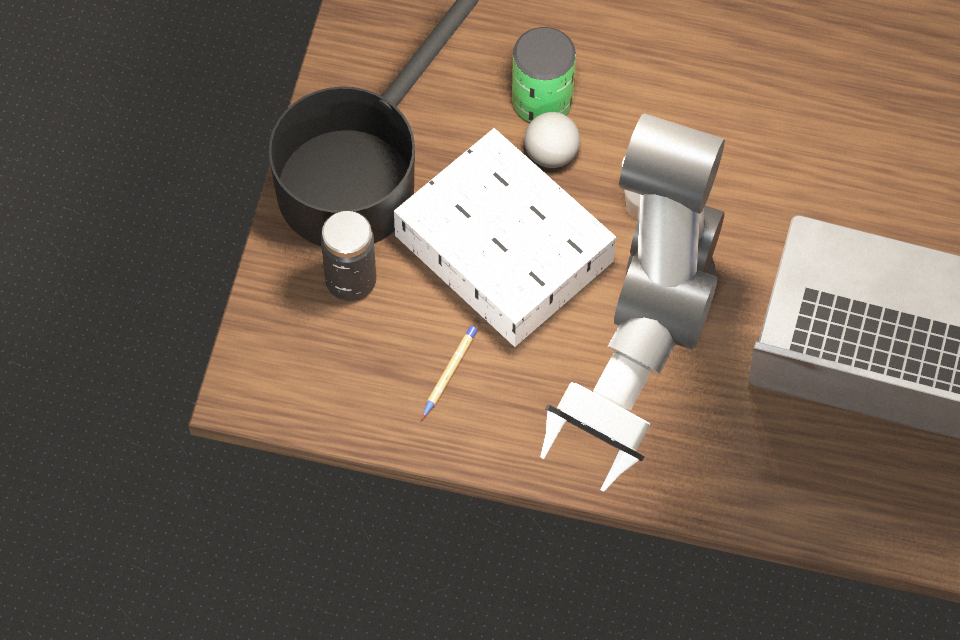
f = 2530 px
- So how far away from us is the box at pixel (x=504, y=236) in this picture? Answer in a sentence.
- The scene depth at the box at pixel (x=504, y=236) is 2.92 meters.
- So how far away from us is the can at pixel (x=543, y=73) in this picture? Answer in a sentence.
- The scene depth at the can at pixel (x=543, y=73) is 2.96 meters.
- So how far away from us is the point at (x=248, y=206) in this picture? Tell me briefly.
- The scene depth at the point at (x=248, y=206) is 4.06 meters.
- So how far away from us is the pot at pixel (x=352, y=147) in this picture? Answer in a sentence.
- The scene depth at the pot at pixel (x=352, y=147) is 3.04 meters.
